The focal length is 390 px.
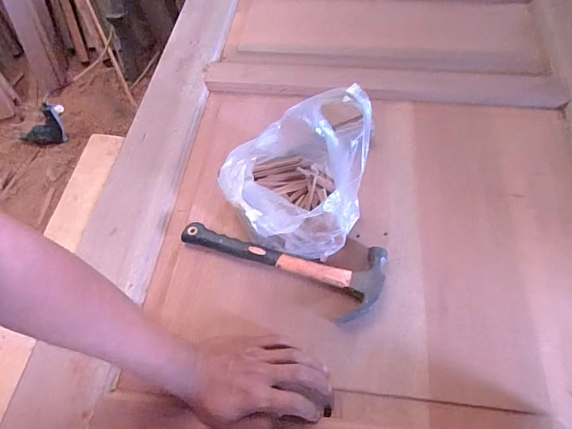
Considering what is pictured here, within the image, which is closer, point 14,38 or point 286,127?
point 286,127

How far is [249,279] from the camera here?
50.5cm

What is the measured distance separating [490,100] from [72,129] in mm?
1962

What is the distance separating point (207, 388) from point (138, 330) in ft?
0.342

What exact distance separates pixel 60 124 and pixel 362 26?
157.6 centimetres

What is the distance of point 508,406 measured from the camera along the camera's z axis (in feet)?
1.404

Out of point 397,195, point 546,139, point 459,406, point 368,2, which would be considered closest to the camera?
point 459,406

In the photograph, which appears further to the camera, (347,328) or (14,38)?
(14,38)

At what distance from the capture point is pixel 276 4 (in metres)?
0.913

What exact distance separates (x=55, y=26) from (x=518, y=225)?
2.688 m

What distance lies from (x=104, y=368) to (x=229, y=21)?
2.294 feet

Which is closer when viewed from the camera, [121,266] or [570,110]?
[121,266]

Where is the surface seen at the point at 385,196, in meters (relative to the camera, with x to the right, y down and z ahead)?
(0.144, -0.026, 0.568)

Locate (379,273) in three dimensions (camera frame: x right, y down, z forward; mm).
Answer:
(115, 72, 482)

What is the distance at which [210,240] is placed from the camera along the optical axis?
0.531m

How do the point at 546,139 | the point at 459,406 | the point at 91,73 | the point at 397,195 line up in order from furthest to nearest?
1. the point at 91,73
2. the point at 546,139
3. the point at 397,195
4. the point at 459,406

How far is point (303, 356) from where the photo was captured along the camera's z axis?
42.5 cm

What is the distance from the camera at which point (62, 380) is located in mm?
453

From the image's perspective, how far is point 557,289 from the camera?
495 mm

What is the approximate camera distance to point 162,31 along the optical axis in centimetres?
208.4

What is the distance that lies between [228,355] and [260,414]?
0.068 metres

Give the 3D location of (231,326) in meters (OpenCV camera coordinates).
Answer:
(-0.067, 0.137, 0.476)

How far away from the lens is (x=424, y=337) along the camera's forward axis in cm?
47.1
